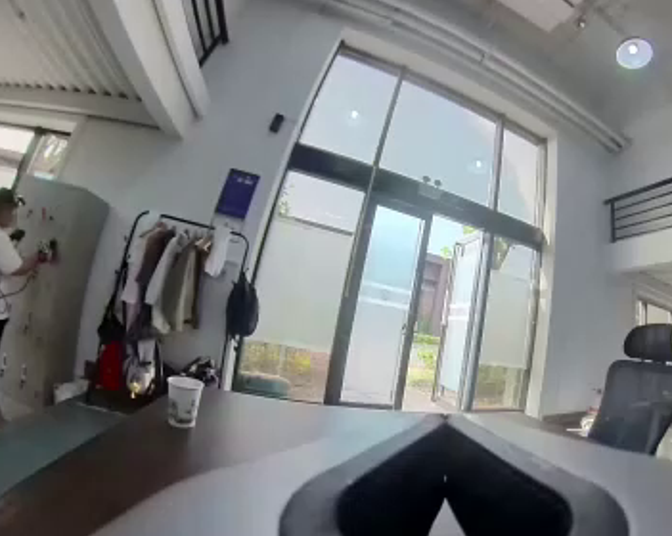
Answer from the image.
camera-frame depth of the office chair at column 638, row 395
0.73m from the camera.
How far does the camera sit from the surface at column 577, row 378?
Its depth is about 2.65m.
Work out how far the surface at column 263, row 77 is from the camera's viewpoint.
Looks like 2.92m.
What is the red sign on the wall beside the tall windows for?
The sign on the wall beside the windows is actually dark blue, not red, and its purpose isn't clear from here.
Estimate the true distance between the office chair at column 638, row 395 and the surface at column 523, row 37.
About 4.84m apart.
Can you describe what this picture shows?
It shows a bright, high-ceilinged room with tall windows and glass doors, a rack of hanging clothes, a table with a paper cup, a black office chair to the right, and a person standing at the left edge.
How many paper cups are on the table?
Just one.
